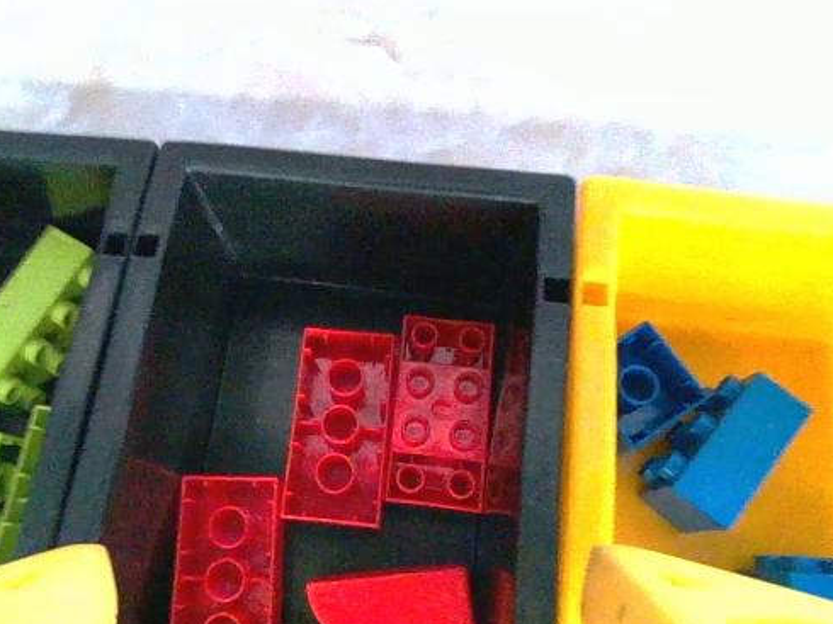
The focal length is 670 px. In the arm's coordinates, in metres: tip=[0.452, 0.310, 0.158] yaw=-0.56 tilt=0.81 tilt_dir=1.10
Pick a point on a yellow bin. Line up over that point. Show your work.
Yellow bin: pixel (728, 243)
Spot straight below the gripper: (382, 576)
Error right in the image ~ 0.101 m
Error up in the image ~ 0.087 m
Image right, in the arm's axes = (cos(yaw), sin(yaw)) = (cos(-0.56), sin(-0.56)) = (0.847, -0.531)
Image up, in the arm's axes = (-sin(yaw), cos(yaw)) = (0.531, 0.847)
Move = error right * image right + error up * image up = 0.101 * (0.847, -0.531) + 0.087 * (0.531, 0.847) = (0.132, 0.020) m
Target = tip + move = (0.452, 0.310) + (0.132, 0.020) = (0.584, 0.330) m
Distance to move = sqrt(0.132**2 + 0.020**2) = 0.134 m
Lined up before moving (within 0.02 m)? 0.134 >= 0.02, so no
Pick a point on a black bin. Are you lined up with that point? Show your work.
Black bin: pixel (362, 174)
Spot straight below the gripper: (382, 576)
Error right in the image ~ -0.001 m
Error up in the image ~ 0.107 m
Image right, in the arm's axes = (cos(yaw), sin(yaw)) = (cos(-0.56), sin(-0.56)) = (0.847, -0.531)
Image up, in the arm's axes = (-sin(yaw), cos(yaw)) = (0.531, 0.847)
Move = error right * image right + error up * image up = -0.001 * (0.847, -0.531) + 0.107 * (0.531, 0.847) = (0.056, 0.091) m
Target = tip + move = (0.452, 0.310) + (0.056, 0.091) = (0.508, 0.401) m
Distance to move = sqrt(0.056**2 + 0.091**2) = 0.107 m
Lined up (within 0.02 m)? 0.107 >= 0.02, so no
